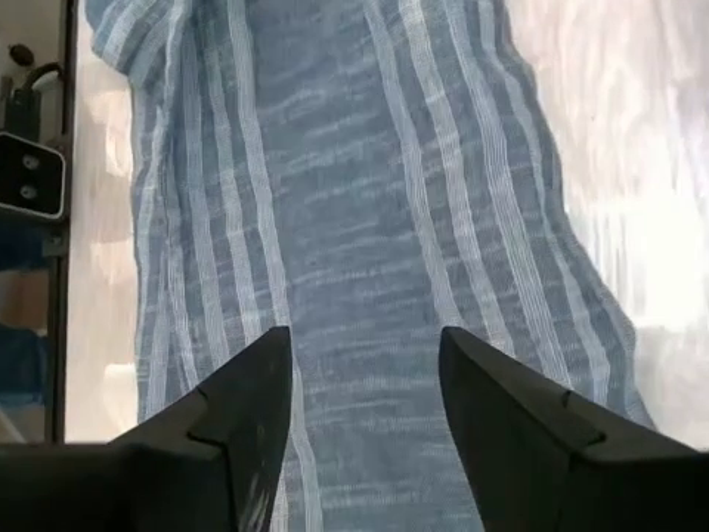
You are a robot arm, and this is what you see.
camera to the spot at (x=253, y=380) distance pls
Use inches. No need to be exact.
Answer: 3 in
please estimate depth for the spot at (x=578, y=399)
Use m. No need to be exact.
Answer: 0.07 m
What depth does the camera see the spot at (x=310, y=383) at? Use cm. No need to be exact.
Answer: 23 cm
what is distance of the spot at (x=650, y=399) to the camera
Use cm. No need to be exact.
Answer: 18 cm
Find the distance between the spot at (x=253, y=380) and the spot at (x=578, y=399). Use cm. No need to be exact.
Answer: 5 cm
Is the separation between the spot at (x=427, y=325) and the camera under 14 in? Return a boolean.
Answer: true
